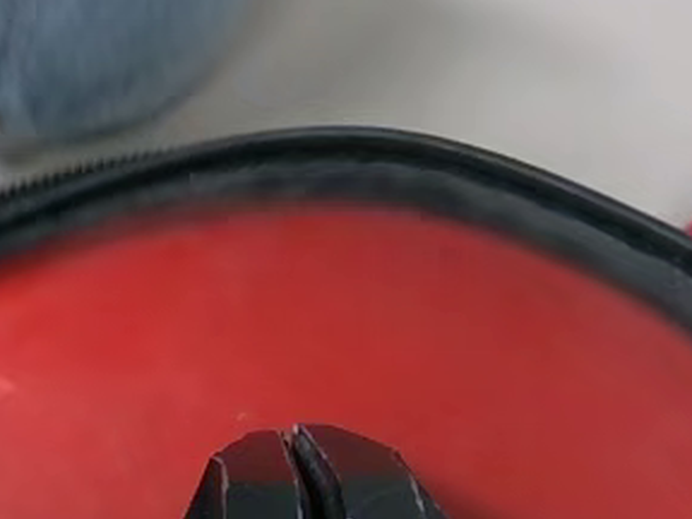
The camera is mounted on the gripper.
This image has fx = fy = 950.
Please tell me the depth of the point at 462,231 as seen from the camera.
About 13.4 cm

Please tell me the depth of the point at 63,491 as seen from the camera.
About 10.8 cm

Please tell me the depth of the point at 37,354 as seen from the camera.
About 11.8 cm

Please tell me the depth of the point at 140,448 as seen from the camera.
About 11.2 cm

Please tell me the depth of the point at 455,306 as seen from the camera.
About 12.5 cm

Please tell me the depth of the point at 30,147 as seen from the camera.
About 16.0 cm

